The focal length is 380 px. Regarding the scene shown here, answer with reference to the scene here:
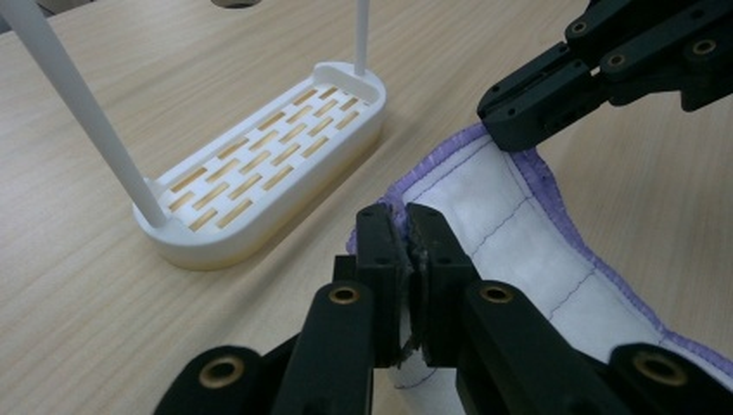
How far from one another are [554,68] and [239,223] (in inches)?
5.82

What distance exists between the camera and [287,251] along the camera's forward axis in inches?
7.66

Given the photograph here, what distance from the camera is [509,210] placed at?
0.518 feet

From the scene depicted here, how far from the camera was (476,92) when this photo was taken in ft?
0.951

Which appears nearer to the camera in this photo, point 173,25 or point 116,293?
point 116,293

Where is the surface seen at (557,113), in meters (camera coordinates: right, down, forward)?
(0.072, -0.036, 0.141)

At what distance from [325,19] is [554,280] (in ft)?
0.992

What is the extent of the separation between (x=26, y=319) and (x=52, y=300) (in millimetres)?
11

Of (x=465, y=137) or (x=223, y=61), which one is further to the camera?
(x=223, y=61)

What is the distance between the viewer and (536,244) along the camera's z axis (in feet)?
0.502

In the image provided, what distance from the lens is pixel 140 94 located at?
0.863ft

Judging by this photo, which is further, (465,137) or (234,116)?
(234,116)

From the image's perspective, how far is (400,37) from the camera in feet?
1.090

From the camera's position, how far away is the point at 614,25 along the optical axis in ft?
0.451

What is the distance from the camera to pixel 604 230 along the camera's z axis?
21.6 centimetres

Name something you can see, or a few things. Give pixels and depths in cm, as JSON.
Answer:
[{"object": "cloth", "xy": [519, 225], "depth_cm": 15.7}]

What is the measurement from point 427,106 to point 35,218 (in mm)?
247

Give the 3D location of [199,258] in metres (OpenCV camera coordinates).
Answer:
(-0.078, 0.024, 0.174)
